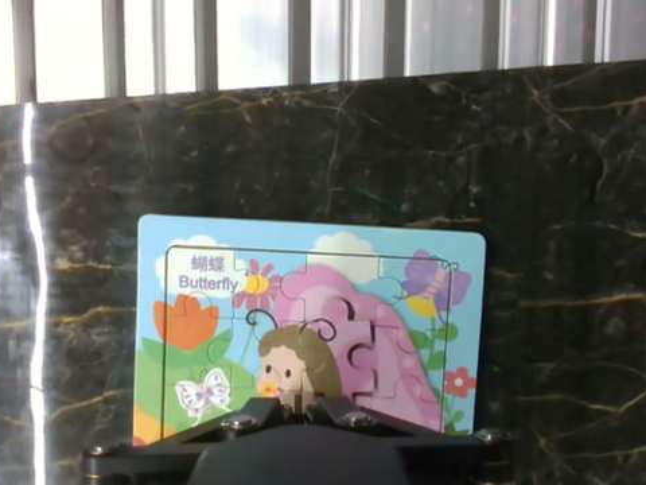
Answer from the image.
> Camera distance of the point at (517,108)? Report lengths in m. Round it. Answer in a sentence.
The depth is 0.25 meters.
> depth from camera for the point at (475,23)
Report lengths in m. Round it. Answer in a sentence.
I'd estimate 0.25 meters.
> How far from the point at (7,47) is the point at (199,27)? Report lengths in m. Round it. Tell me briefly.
~0.08 meters
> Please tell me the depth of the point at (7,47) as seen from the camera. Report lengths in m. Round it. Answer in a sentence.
The camera is 0.26 meters from the point at (7,47).
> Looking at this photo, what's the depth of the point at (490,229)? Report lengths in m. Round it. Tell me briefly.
About 0.26 meters.
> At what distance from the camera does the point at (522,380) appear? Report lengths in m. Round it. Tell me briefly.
Maybe 0.26 meters.
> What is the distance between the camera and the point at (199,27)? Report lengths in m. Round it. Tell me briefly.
0.25 meters from the camera.
